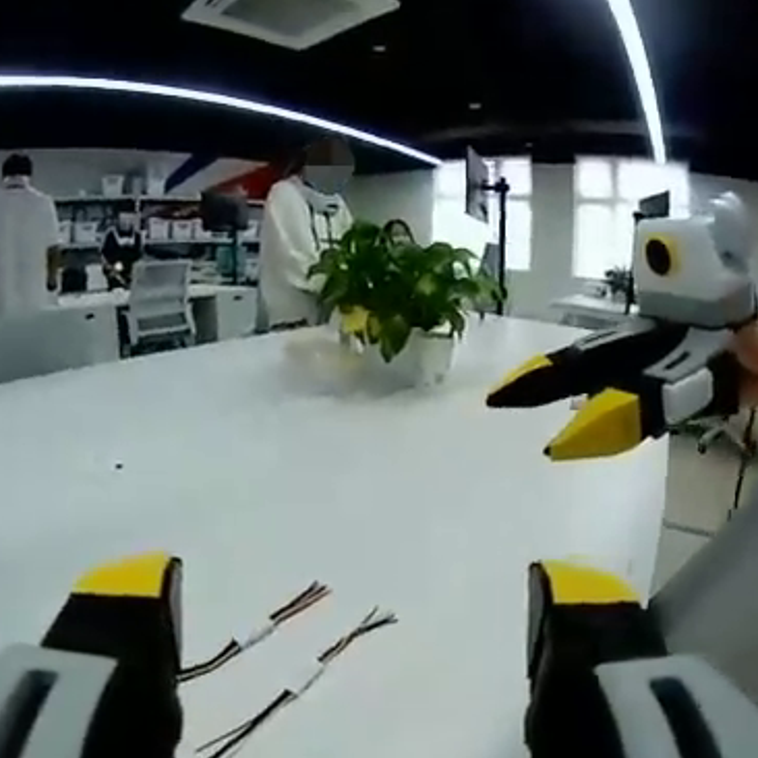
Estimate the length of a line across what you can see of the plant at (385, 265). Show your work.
Physical size ≈ 30.5 cm
Opposite edges: (350, 226), (447, 334)
Apparent size = √((447 - 350)² + (334 - 226)²) = 145 px
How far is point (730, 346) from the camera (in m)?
0.181
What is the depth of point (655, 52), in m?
2.318
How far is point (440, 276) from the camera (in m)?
0.802
